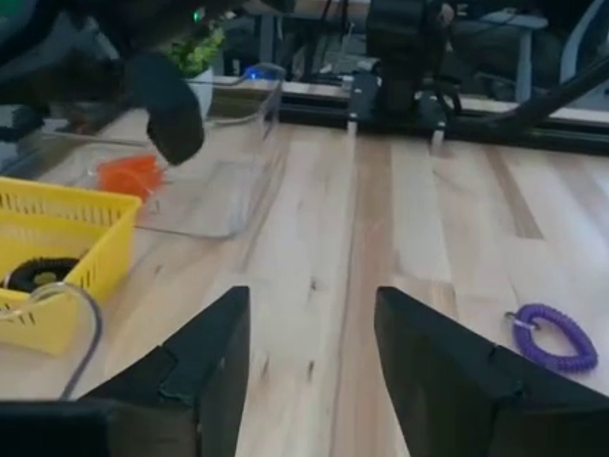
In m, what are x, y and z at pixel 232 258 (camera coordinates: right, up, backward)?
(-0.057, -0.024, -0.363)

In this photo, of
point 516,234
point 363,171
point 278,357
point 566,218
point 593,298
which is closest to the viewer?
point 278,357

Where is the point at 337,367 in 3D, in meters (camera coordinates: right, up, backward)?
(0.019, -0.084, -0.281)

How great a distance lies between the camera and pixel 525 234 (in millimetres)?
423

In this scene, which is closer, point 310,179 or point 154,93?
point 154,93

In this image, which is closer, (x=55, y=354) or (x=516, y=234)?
(x=55, y=354)

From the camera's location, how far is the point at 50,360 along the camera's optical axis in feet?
0.88

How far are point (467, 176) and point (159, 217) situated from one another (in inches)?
12.83

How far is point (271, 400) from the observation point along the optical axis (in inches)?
10.14

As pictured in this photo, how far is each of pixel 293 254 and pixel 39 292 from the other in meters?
0.19

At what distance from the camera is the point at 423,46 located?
0.54 meters

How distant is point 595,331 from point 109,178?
0.41m

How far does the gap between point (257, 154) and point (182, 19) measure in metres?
0.27

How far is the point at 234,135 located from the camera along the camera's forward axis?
0.57 metres

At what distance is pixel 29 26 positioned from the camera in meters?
0.24

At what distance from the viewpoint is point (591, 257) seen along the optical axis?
400 mm

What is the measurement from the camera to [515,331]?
312 millimetres

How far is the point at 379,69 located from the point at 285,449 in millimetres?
476

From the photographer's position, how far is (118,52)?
24.5 centimetres

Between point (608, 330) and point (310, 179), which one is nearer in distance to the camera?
point (608, 330)

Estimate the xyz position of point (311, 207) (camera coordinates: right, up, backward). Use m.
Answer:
(0.006, 0.020, -0.439)

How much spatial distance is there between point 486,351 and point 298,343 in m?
0.23

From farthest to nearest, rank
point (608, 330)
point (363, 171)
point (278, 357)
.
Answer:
point (363, 171)
point (608, 330)
point (278, 357)
